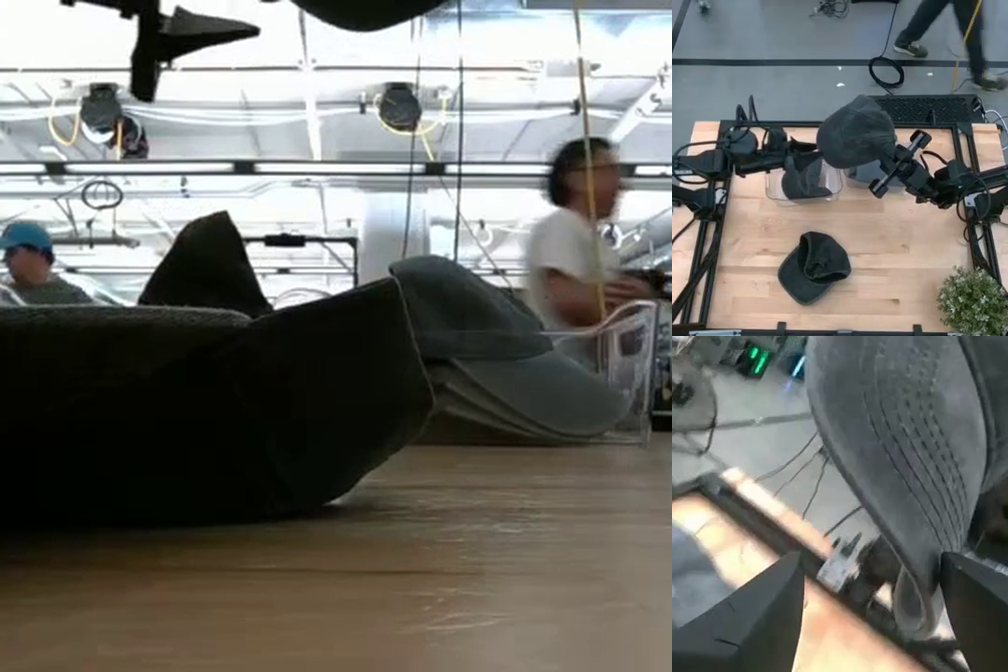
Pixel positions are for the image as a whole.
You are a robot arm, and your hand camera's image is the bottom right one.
Of the two, the point at (771, 530) and the brim at pixel (923, 462), the farther is the point at (771, 530).
For the point at (938, 483) versus the point at (1001, 636), the deeper object is the point at (938, 483).
The camera sees the point at (884, 560) at a depth of 65cm.
The estimated depth of the point at (842, 585) from the camera is 69cm.
The camera sees the point at (780, 555) at a depth of 69cm.
